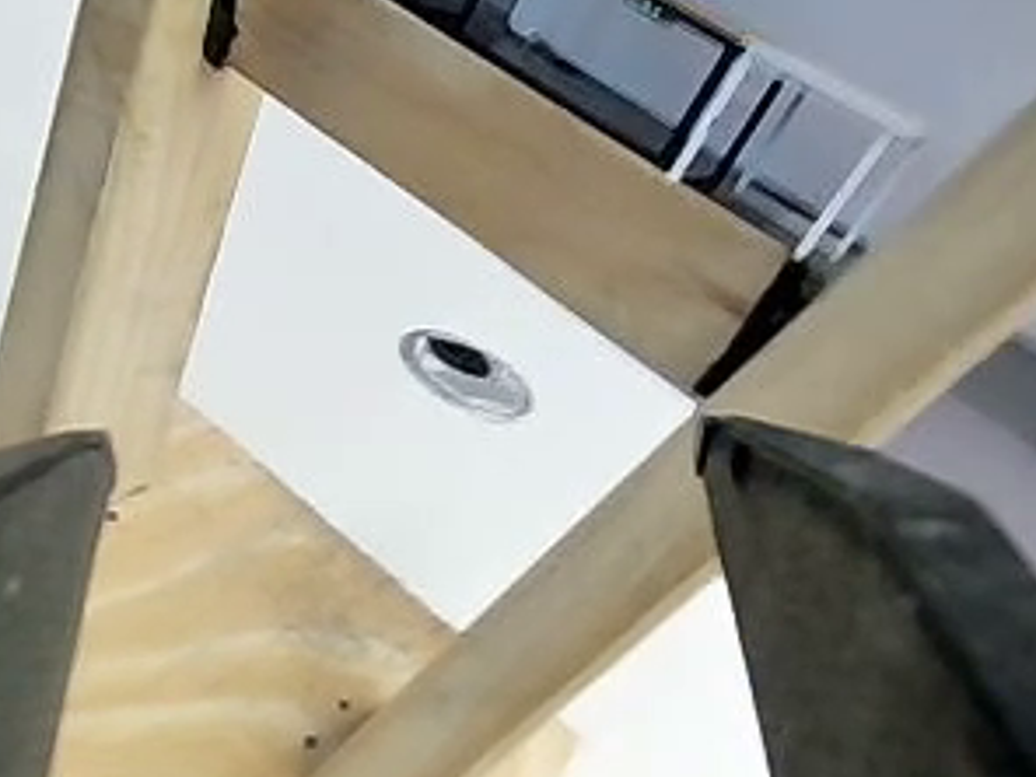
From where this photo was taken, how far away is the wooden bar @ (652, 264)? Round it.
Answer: That's 6 in.
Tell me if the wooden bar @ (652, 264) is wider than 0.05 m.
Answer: no
